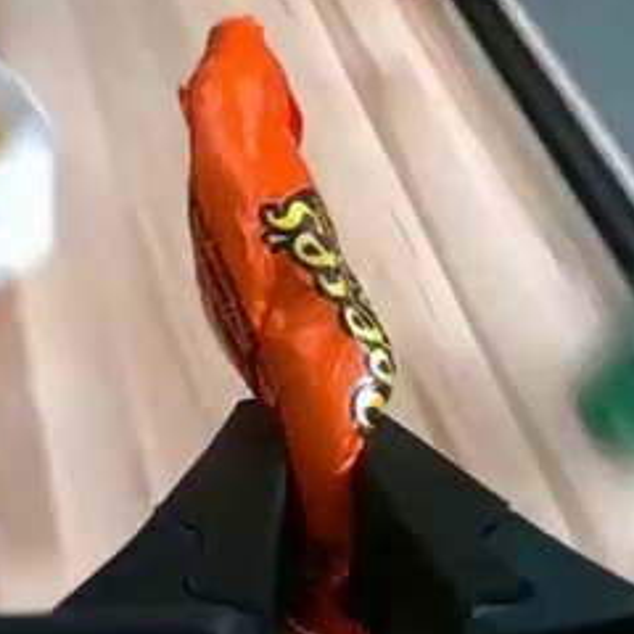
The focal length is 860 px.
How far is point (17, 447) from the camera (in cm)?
40.0
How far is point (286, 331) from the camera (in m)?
0.094
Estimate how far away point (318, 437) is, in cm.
9.1
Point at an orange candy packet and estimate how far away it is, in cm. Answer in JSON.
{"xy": [289, 307], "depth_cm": 9.5}
